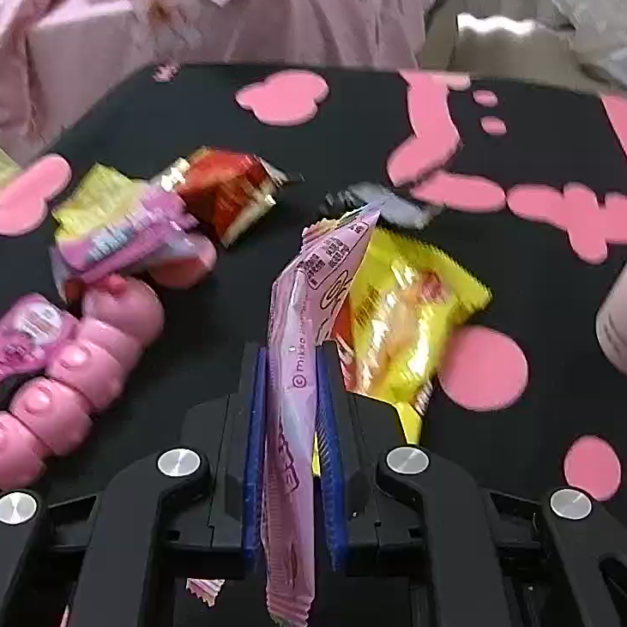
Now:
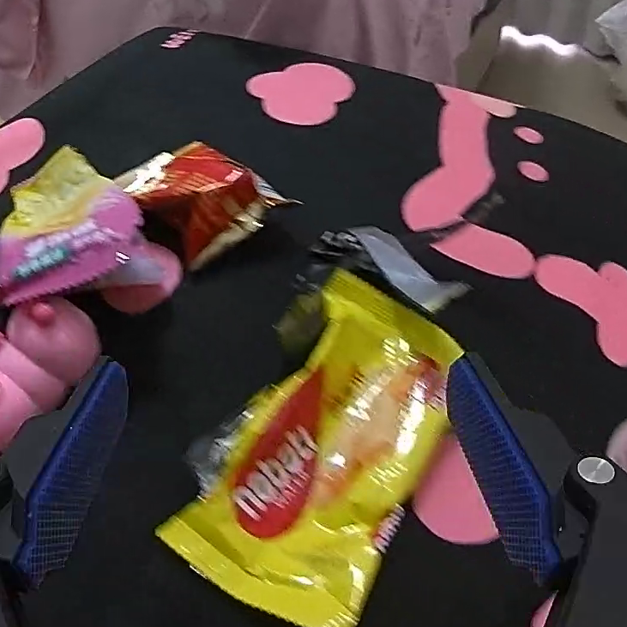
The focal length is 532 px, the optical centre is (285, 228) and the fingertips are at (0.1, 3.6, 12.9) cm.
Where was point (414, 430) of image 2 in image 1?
[428, 323]
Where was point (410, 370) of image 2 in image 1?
[416, 281]
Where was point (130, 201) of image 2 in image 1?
[170, 192]
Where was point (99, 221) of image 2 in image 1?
[149, 207]
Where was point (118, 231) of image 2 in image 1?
[169, 210]
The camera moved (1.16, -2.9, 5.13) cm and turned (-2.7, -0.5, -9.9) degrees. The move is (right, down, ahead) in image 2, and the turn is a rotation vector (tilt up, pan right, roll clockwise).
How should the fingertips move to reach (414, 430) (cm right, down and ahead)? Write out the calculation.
Match in image 1: (428, 323)
Lens distortion: too large to triangulate
Depth by eye ≈ 16.9 cm
Right of the camera ≈ 4.4 cm
Down from the camera ≈ 6.9 cm
Offset = (right, down, depth) - fingertips = (4.4, 6.9, 16.9) - (0.1, 3.6, 12.9) = (4.3, 3.3, 4.0) cm
Between the fingers? no
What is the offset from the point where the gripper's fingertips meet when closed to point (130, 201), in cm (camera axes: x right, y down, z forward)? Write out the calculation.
Match in image 1: (170, 192)
Lens distortion: small
Corrected for the turn = (170, 192) rotated by (2.7, 0.5, 9.9) degrees = (184, 148)
Disparity in x = 184 - 130 = 54 px
Pixels from centre = 184 - 285 = -101 px
Depth = (focal length · move right - pixels from centre · move ahead) / disparity = (532 · 1.16 - (-101) · 5.13) / 54 = (617.12 - (-518.13)) / 54 = 1135.25 / 54 = 21.0 cm
Right of the camera ≈ -6.3 cm
Down from the camera ≈ -1.1 cm
Offset = (right, down, depth) - fingertips = (-6.3, -1.1, 21.0) - (0.1, 3.6, 12.9) = (-6.4, -4.7, 8.1) cm
Between the fingers? no
